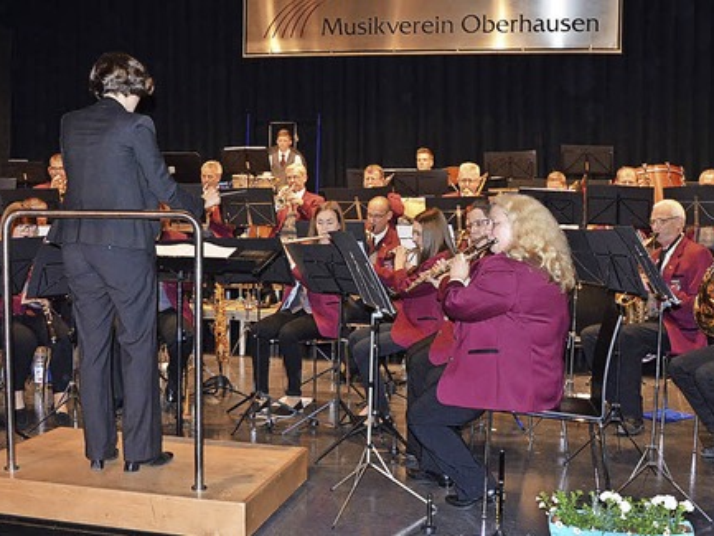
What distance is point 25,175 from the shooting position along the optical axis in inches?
457

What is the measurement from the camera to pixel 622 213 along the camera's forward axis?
25.2ft

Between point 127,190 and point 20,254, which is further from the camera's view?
point 20,254

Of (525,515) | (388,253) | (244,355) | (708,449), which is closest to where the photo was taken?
(525,515)

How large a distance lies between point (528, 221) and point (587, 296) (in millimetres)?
2587

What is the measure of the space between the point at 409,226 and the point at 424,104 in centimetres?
630

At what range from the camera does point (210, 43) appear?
48.8ft

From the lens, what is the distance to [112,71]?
4140 mm

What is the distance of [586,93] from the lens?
13706mm

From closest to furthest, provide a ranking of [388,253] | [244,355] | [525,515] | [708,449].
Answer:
[525,515]
[708,449]
[388,253]
[244,355]

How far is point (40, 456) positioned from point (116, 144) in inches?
60.4

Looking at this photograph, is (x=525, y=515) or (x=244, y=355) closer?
(x=525, y=515)

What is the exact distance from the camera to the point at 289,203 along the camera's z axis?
9.79 meters

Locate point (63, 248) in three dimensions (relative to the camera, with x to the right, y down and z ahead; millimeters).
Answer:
(-1176, -79, 4270)

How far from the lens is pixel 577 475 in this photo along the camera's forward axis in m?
5.51

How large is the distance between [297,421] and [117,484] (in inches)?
95.4

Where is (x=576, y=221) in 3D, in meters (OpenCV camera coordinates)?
(1.55, -0.33, 7.52)

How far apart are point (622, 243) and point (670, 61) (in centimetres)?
901

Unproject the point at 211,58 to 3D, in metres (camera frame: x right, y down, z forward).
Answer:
(-2.03, -2.93, 14.91)

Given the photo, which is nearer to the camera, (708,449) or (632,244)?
(632,244)

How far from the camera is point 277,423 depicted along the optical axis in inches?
260

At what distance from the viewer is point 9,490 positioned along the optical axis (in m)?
4.33

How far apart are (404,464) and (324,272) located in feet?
3.64
